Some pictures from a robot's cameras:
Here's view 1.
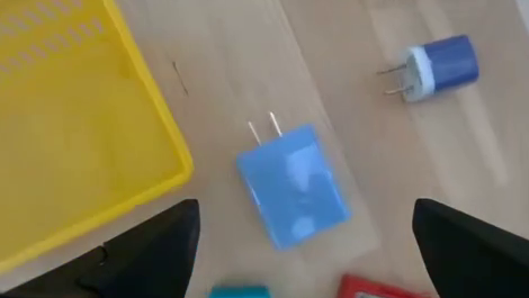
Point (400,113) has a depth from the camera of 9 inches.
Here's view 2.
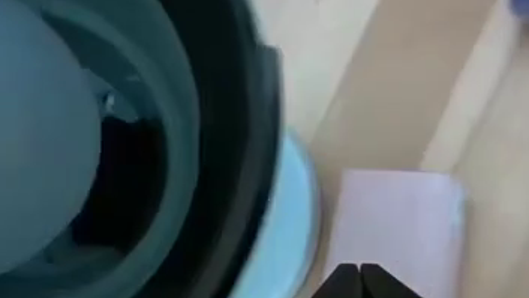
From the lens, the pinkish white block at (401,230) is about 6 inches away.
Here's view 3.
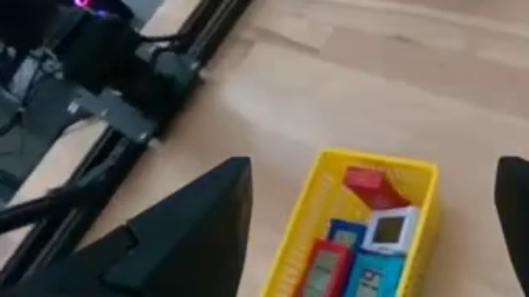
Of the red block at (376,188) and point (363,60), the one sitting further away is point (363,60).
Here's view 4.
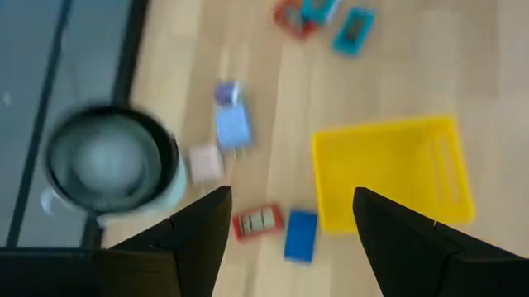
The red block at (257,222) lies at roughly 14 inches from the camera.
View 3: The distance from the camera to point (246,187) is 4 inches.
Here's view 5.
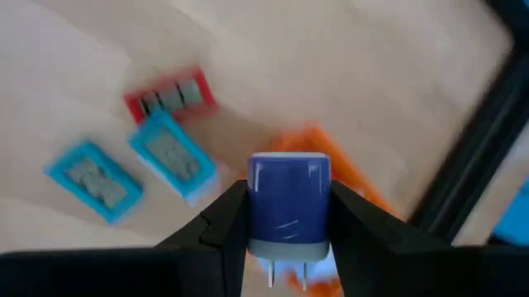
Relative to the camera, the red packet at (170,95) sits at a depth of 8 inches.
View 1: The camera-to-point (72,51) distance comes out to 9 inches.
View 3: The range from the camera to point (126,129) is 28 inches.
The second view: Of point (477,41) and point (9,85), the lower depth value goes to point (9,85).
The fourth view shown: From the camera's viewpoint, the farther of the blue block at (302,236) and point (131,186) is the blue block at (302,236).
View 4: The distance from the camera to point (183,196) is 15 inches.
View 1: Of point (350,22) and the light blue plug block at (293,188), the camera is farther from point (350,22).
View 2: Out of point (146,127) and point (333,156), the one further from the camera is point (333,156).
